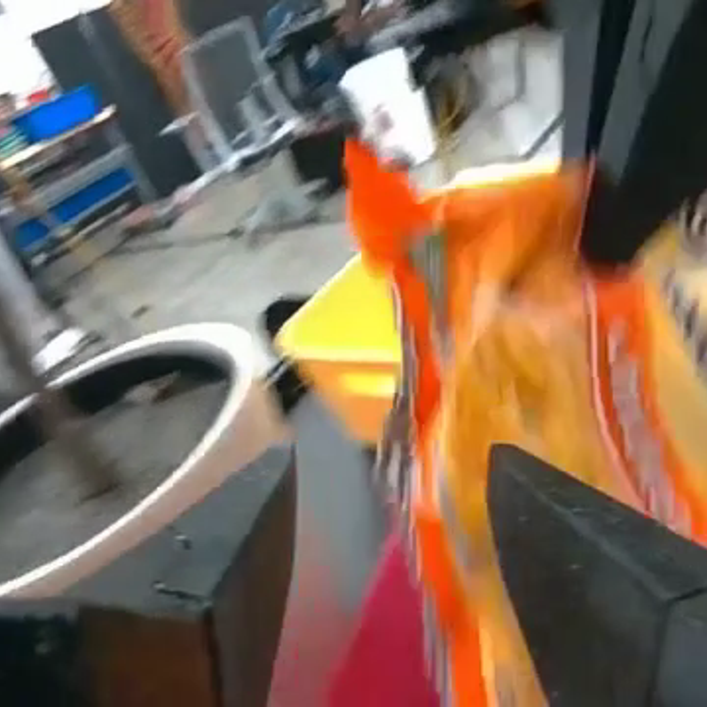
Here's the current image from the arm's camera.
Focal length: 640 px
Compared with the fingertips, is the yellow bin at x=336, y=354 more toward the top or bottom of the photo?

top

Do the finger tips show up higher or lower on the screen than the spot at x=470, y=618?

higher

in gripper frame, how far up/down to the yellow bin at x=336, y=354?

down by 5.2 centimeters

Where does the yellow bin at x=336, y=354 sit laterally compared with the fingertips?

left by 1.0 centimeters

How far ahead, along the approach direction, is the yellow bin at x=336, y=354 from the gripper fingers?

around 20.5 centimeters

